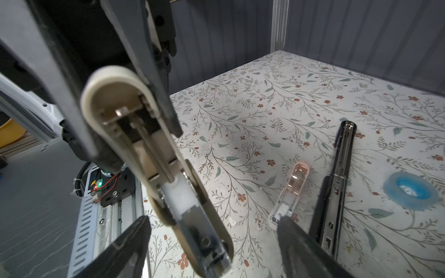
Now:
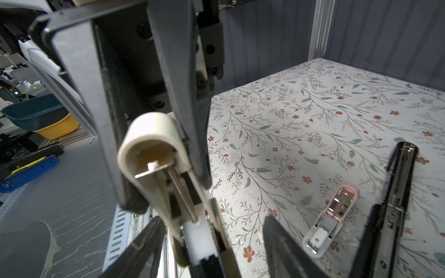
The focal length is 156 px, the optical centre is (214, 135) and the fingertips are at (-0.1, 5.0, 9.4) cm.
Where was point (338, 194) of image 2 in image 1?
[295, 171]
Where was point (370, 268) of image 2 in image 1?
[322, 230]
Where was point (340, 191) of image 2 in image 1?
[297, 168]
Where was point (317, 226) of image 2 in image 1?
[279, 203]
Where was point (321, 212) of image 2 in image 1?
[282, 190]
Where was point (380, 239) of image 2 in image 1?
[329, 205]
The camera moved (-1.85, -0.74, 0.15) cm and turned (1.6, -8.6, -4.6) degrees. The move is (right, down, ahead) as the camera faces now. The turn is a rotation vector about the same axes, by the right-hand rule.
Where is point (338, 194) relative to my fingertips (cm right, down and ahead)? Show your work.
Same point in image 1: (295, 171)
Lens distortion: small
With the camera's turn undone = (295, 171) rotated by (-1.6, 8.6, 4.6) degrees = (324, 187)
Parallax in x = 324 - 338 = -14 px
Pixels from centre = 324 - 214 = 110 px
Depth = (focal length × move right - pixels from centre × move ahead) / parallax = (156 × (-1.85) - 110 × 0.15) / (-14) = (-288.6 - 16.5) / (-14) = -305.1 / (-14) = 21.8 cm
Right of the camera ≈ 17.5 cm
Down from the camera ≈ 7.8 cm
Offset = (right, down, depth) - fingertips = (17.5, 7.8, 21.8) - (-0.1, 5.0, 9.4) = (17.6, 2.8, 12.4) cm
Between the fingers? no
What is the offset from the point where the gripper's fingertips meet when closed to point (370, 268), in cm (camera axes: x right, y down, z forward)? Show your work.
Same point in image 1: (322, 230)
Lens distortion: small
With the camera's turn undone = (322, 230) rotated by (-1.6, 8.6, 4.6) degrees = (354, 259)
Parallax in x = 354 - 370 = -16 px
Pixels from centre = 354 - 214 = 140 px
Depth = (focal length × move right - pixels from centre × move ahead) / parallax = (156 × (-1.85) - 140 × 0.15) / (-16) = (-288.6 - 21) / (-16) = -309.6 / (-16) = 19.4 cm
Right of the camera ≈ 19.5 cm
Down from the camera ≈ 15.6 cm
Offset = (right, down, depth) - fingertips = (19.5, 15.6, 19.4) - (-0.1, 5.0, 9.4) = (19.6, 10.6, 10.0) cm
Between the fingers? no
